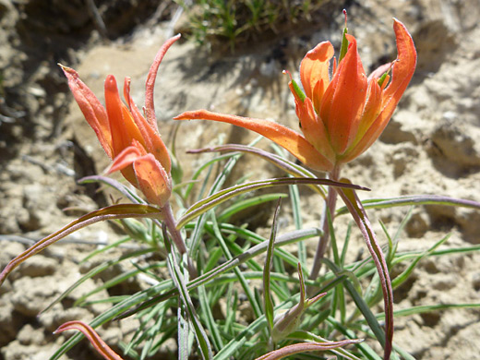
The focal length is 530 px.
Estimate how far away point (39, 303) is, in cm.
17.4
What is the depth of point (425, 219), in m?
0.17
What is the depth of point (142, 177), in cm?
10.7
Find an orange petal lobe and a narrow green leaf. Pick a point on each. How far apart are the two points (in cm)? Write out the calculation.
Orange petal lobe: at (271, 134), depth: about 11.1 cm
Narrow green leaf: at (247, 188), depth: about 11.0 cm
Difference across the image: about 1.2 cm
Depth difference = 11.1 - 11.0 = 0.1 cm
Total distance = sqrt(difference across the image^2 + depth difference^2) = sqrt(1.2^2 + 0.1^2) = 1.2 cm
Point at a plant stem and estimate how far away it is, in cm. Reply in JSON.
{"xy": [325, 225], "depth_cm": 13.3}
